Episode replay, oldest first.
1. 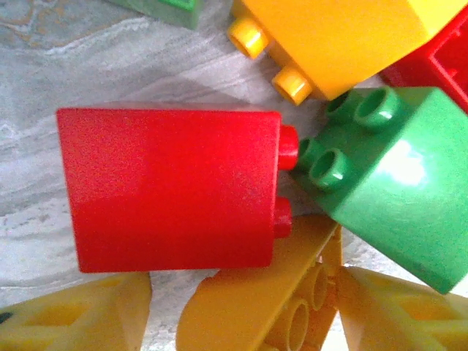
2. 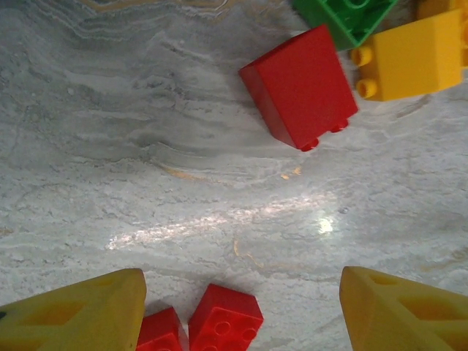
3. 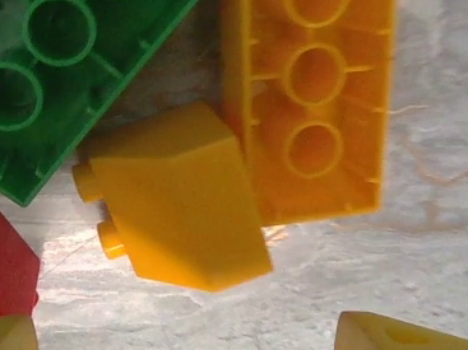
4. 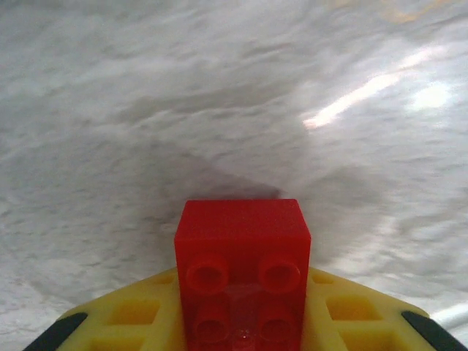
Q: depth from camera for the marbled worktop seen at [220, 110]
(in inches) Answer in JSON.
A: {"answer_in": 2.9}
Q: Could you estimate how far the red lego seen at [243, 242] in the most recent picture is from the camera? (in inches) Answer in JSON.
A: {"answer_in": 2.6}
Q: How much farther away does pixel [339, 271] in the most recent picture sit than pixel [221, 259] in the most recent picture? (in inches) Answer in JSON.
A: {"answer_in": 1.5}
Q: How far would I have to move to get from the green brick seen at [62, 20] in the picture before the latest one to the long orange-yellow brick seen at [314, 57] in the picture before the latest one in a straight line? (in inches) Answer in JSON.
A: {"answer_in": 2.0}
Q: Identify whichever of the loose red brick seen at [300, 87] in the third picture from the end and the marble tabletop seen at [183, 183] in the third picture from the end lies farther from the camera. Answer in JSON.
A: {"answer": "marble tabletop"}
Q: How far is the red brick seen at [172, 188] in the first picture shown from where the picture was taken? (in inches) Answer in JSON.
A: {"answer_in": 2.1}
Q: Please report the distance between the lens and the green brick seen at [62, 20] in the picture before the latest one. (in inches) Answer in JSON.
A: {"answer_in": 3.6}
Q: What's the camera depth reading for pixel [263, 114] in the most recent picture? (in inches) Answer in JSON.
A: {"answer_in": 3.0}
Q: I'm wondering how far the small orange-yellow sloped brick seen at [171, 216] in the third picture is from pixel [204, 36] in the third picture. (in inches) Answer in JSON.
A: {"answer_in": 1.7}
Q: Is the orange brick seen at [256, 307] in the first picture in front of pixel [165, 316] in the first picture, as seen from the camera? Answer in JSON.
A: {"answer": true}
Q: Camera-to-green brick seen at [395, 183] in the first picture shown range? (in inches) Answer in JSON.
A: {"answer_in": 2.3}
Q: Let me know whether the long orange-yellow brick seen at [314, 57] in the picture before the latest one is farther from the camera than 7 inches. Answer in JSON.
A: {"answer": false}
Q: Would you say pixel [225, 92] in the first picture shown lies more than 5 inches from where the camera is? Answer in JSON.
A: {"answer": false}
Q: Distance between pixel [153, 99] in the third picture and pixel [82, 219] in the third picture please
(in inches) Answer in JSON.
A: {"answer_in": 1.4}
